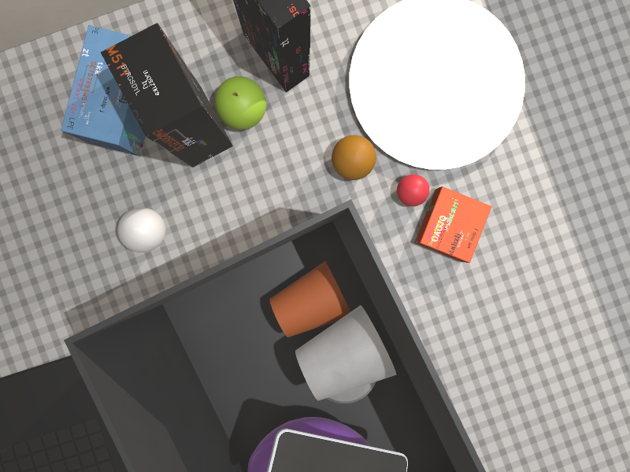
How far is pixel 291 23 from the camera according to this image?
0.41 metres

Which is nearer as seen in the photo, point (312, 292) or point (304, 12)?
point (304, 12)

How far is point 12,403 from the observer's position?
0.55 metres

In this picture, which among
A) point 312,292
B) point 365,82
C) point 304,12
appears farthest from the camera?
point 365,82

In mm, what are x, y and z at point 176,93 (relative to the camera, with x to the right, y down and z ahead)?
(-131, -134, 402)

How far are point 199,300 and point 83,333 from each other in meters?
0.22

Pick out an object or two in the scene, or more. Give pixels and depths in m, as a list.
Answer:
- ball (353, 157): 0.518 m
- cup (309, 302): 0.498 m
- box (453, 224): 0.545 m

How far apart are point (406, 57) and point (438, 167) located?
155 millimetres

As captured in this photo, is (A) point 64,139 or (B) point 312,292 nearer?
(B) point 312,292

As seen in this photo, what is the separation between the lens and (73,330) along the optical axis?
1.848ft

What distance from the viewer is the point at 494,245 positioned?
1.890 feet

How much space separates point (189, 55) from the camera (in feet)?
1.88

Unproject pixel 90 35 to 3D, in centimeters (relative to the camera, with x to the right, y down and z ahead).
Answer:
(-26.3, -23.6, 50.1)

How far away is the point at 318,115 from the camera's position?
574mm

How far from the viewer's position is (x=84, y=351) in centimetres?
35.7

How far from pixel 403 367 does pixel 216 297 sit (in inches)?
10.44

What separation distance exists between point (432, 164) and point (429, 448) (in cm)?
37.6

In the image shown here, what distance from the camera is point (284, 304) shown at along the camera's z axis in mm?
505
